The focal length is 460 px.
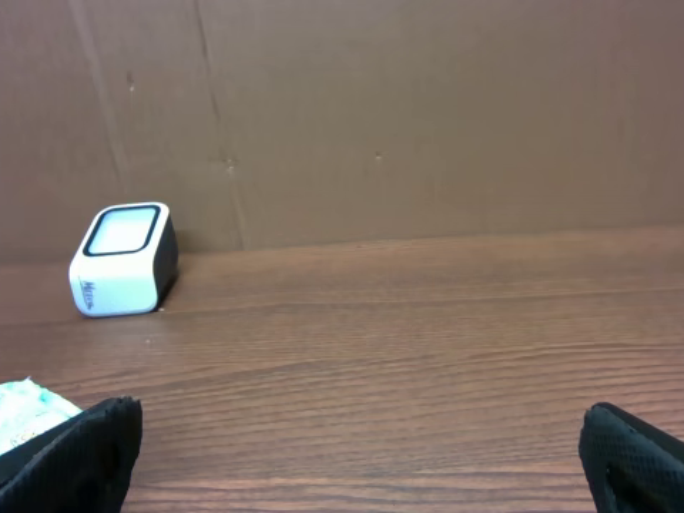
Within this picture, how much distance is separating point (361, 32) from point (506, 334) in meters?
0.37

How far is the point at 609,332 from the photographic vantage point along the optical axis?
40.4 centimetres

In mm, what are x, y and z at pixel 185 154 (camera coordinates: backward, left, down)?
(-601, 199, -131)

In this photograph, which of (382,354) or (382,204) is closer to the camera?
(382,354)

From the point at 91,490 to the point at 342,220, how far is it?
1.830ft

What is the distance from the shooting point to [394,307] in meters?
0.48

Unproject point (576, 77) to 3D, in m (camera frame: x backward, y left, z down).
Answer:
(-0.539, -0.282, -0.215)

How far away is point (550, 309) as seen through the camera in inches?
17.56

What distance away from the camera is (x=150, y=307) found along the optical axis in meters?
0.51

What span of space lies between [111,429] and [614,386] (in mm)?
366

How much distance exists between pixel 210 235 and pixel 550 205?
46.8 cm

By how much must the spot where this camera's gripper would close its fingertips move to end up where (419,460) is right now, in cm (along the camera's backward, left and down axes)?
(-20.7, -4.7, 10.0)

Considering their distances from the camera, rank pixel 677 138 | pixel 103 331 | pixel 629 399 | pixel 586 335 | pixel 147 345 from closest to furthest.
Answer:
1. pixel 629 399
2. pixel 586 335
3. pixel 147 345
4. pixel 103 331
5. pixel 677 138

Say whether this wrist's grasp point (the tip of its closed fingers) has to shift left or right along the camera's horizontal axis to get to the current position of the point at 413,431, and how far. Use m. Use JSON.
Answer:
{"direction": "right", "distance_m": 0.047}

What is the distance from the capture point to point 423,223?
2.064 feet

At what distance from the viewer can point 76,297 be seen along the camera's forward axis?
497mm

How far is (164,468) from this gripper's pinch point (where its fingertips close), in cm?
27.8

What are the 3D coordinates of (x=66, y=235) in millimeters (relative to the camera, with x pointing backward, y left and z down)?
(-662, 386, -29)

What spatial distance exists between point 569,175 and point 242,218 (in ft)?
1.44

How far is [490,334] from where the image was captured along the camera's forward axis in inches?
16.48

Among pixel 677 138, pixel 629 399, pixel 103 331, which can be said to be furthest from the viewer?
pixel 677 138

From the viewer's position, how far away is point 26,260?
2.239ft

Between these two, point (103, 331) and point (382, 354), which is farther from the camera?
point (103, 331)

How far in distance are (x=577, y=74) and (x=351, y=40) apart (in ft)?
0.90

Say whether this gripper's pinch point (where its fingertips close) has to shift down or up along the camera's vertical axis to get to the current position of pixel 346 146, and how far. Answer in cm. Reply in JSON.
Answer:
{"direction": "up", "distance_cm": 17.5}

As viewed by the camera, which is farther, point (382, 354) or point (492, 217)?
point (492, 217)

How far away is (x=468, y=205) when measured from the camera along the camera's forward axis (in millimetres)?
616
